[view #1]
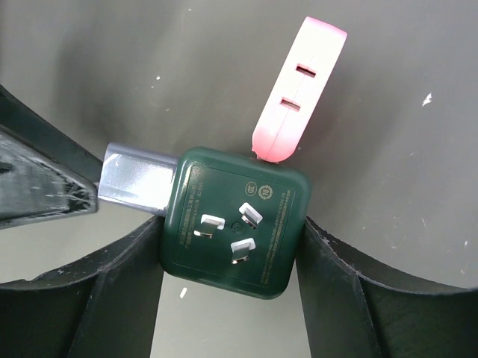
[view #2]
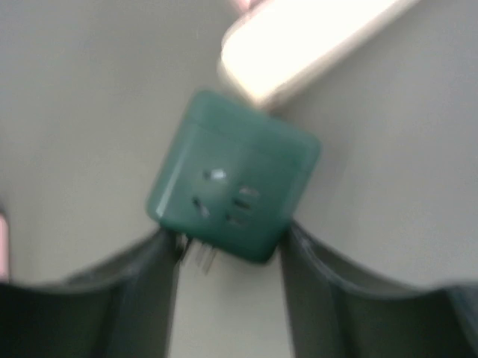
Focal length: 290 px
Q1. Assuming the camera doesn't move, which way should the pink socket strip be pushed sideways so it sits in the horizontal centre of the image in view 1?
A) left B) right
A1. A

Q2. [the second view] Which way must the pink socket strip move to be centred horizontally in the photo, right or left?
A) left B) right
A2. B

